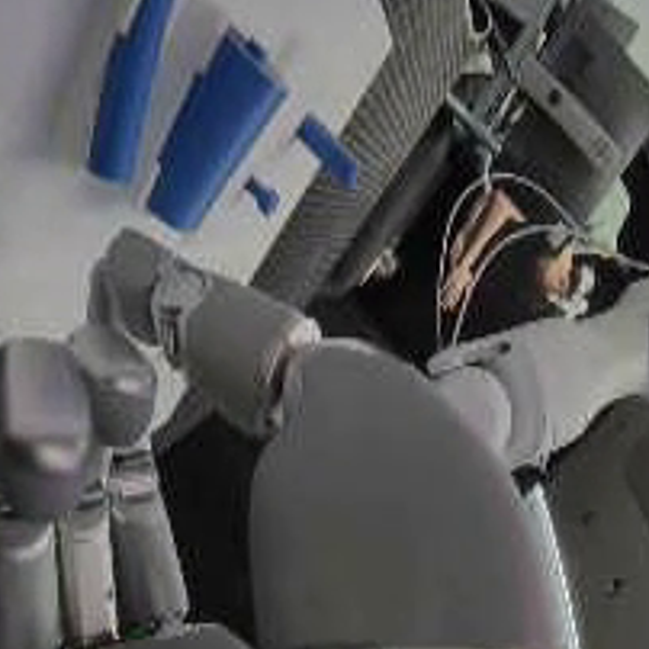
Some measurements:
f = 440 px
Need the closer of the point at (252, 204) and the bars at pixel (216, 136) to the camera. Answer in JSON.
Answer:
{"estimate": "bars at pixel (216, 136)"}
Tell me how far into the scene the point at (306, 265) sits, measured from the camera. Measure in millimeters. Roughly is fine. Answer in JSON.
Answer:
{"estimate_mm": 600}
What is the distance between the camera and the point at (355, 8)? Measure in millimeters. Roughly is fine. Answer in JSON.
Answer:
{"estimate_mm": 240}
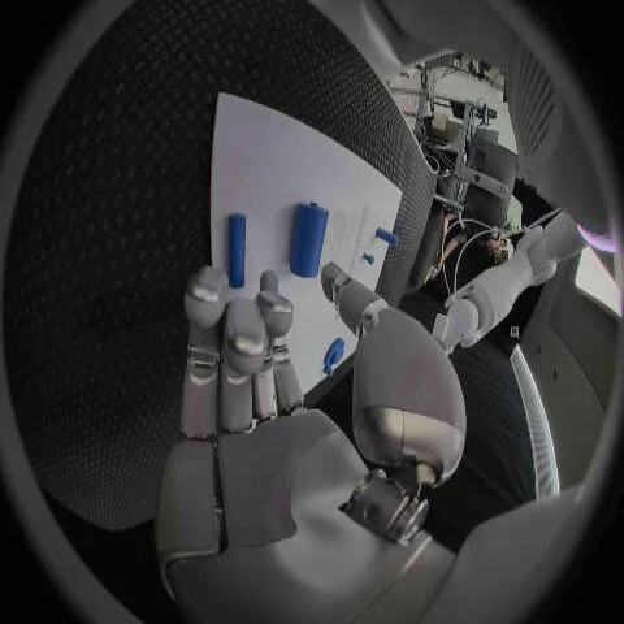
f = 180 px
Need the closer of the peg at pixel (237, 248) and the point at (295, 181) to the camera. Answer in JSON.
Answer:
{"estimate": "peg at pixel (237, 248)"}
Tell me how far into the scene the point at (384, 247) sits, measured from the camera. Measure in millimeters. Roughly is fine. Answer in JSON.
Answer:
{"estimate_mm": 364}
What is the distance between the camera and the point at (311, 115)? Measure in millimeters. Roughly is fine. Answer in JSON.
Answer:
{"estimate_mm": 131}
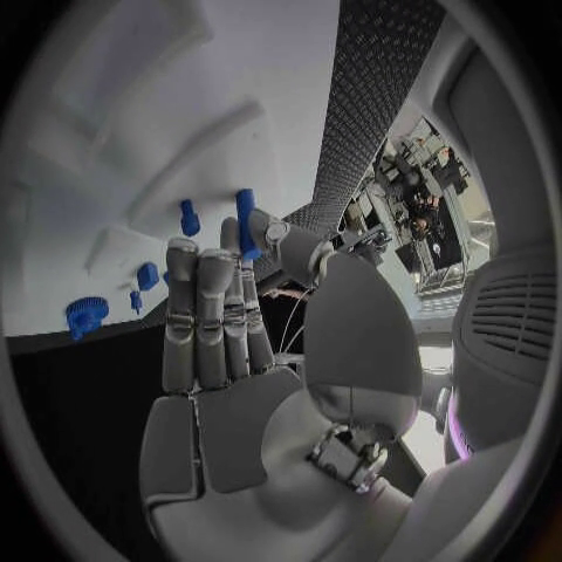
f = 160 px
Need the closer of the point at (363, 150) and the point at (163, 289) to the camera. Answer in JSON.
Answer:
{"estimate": "point at (363, 150)"}
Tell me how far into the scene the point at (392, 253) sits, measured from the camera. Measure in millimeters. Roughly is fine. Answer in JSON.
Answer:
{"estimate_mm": 2494}
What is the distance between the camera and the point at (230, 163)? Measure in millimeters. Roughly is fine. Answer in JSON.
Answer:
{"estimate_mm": 93}
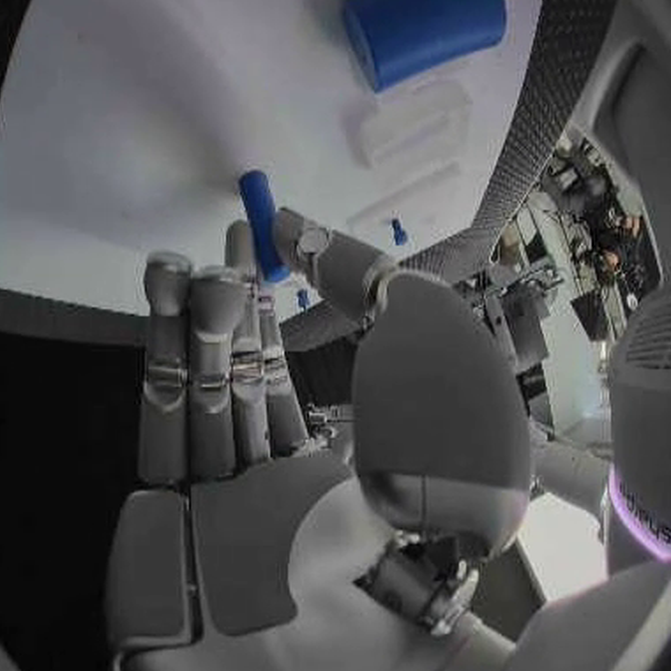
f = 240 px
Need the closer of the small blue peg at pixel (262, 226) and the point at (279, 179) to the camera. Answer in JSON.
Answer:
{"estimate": "small blue peg at pixel (262, 226)"}
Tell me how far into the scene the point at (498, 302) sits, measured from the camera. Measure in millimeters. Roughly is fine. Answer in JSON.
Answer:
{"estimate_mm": 1157}
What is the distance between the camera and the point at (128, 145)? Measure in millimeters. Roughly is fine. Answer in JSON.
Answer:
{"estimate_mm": 67}
